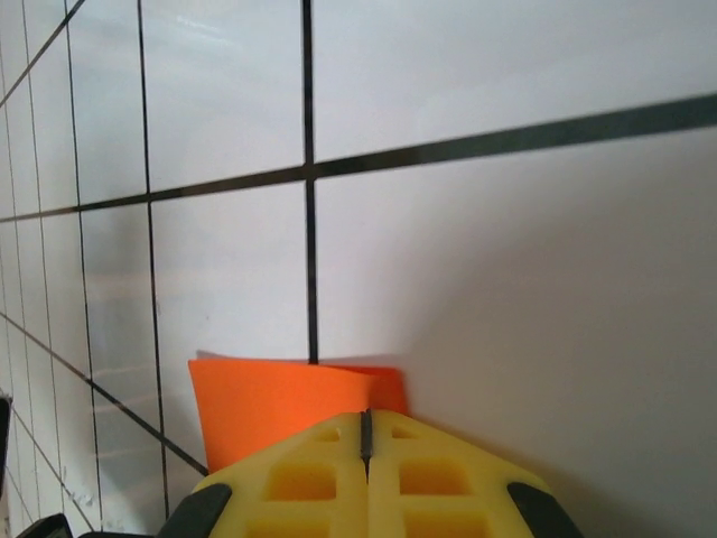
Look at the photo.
Input: Please tell me the depth of the point at x=573, y=356 as seen from the camera. Measure in cm. Number only.
Output: 6.7
Input: If you measured straight from the point at x=332, y=63 to the point at x=573, y=356 with a ruler, what would you get? Measure in cm. Number only.
Output: 7.7
Input: What's the distance from my viewpoint to the point at x=226, y=399? Measure in cm. Number only.
Output: 14.2
Input: Checking: how far is the point at x=39, y=128 from my camera right now? Measure in cm. Number only.
Output: 29.4
Input: For this image, determine the depth of the point at x=26, y=113. Measure in cm. Number only.
Output: 32.1
Input: How far apart are the point at x=651, y=425 and the point at x=26, y=113 in real space, point to point? Measure in cm. Number only.
Output: 40.9
Input: Camera distance of the point at x=332, y=63? Measure in cm. Number only.
Output: 9.8
